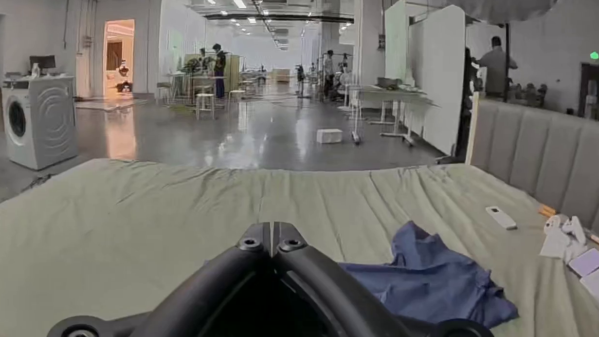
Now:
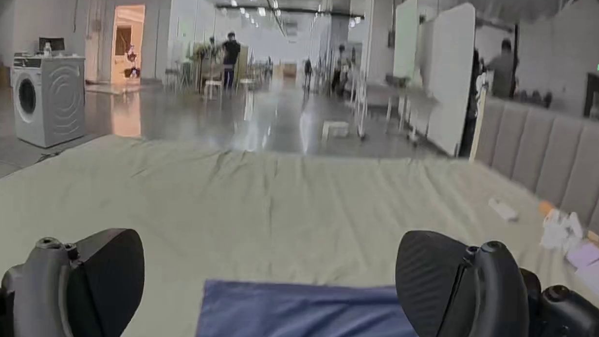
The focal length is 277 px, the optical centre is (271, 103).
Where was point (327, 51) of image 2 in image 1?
[319, 57]
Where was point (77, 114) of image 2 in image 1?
[67, 135]
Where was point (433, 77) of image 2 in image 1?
[426, 77]
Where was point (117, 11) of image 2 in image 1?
[107, 26]
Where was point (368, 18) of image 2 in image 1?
[358, 22]
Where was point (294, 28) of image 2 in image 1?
[285, 35]
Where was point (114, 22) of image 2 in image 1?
[104, 37]
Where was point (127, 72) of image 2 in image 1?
[119, 87]
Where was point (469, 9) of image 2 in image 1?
[457, 11]
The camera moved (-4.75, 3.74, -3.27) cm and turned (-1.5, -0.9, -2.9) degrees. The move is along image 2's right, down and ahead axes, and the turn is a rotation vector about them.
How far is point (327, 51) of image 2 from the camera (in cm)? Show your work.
In image 1: (319, 57)
Lens distortion: small
Corrected for the turn = (319, 57) rotated by (1.5, 0.9, 2.9) degrees = (326, 52)
Disparity in x = 326 - 327 = -1 px, too small to triangulate
Depth by eye ~ 779.3 cm
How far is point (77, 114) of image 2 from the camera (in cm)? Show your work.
In image 1: (67, 135)
Lens distortion: too large to triangulate
Depth by eye ~ 237.8 cm
